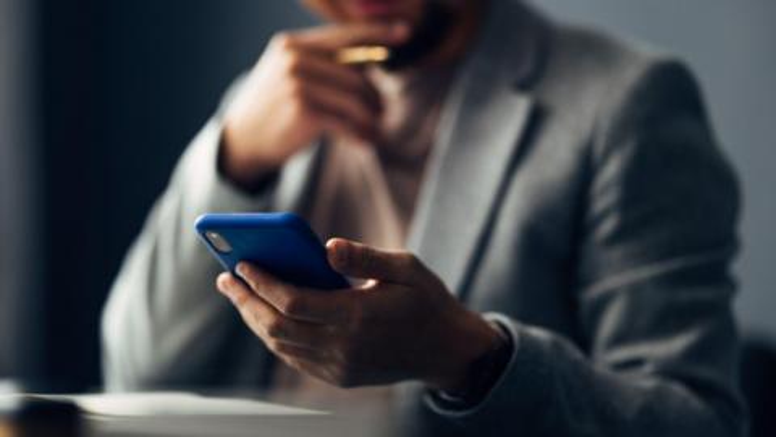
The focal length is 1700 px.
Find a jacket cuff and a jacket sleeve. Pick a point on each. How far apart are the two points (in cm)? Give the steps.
Jacket cuff: pixel (508, 384), depth: about 132.4 cm
Jacket sleeve: pixel (183, 284), depth: about 175.3 cm
Offset across the image: about 31.0 cm
Depth offset = 175.3 - 132.4 = 42.9 cm
Distance = sqrt(offset across the image^2 + depth offset^2) = sqrt(31.0^2 + 42.9^2) = 52.9 cm
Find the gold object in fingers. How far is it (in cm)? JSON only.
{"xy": [362, 55], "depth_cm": 175.4}
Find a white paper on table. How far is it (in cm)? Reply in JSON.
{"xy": [175, 405], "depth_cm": 122.9}
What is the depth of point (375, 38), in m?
1.74
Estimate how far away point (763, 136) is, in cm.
212.6
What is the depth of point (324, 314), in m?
1.21
